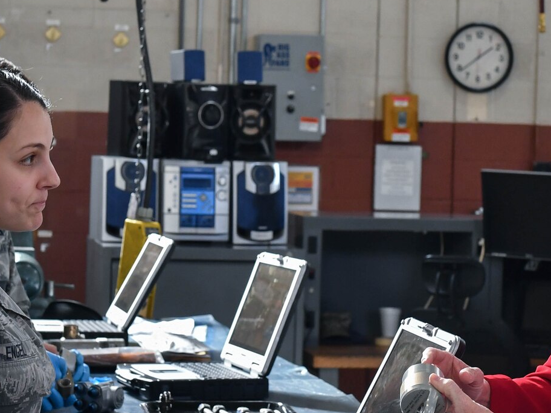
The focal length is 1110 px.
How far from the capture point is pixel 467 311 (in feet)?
18.8

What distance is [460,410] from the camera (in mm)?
1513

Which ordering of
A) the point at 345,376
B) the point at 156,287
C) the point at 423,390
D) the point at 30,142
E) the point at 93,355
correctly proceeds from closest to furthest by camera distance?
the point at 423,390
the point at 30,142
the point at 93,355
the point at 156,287
the point at 345,376

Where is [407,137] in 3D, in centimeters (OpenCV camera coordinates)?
(80, -42, 678)

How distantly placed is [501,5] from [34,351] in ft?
19.0

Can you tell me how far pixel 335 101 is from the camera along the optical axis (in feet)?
22.5

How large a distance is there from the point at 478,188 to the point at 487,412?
5539mm

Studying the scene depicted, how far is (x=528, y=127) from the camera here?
6.99m

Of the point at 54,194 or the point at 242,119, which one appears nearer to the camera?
the point at 242,119

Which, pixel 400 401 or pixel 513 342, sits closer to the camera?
pixel 400 401

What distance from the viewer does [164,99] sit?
496 centimetres

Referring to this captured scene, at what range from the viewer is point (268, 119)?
4.92m

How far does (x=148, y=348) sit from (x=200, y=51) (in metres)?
2.39

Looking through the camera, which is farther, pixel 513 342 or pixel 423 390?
pixel 513 342

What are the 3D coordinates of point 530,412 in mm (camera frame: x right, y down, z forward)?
(429, 346, 1874)

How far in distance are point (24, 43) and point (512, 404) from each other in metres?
5.20

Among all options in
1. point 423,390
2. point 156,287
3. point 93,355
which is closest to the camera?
point 423,390

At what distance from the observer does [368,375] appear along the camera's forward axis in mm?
6061

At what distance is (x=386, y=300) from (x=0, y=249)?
12.7 ft

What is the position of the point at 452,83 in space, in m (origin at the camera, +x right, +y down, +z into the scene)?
(1.10, -0.77, 6.95)

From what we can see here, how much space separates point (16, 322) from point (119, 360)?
1.19 m

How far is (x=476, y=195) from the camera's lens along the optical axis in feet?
22.9

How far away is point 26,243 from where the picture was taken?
557cm
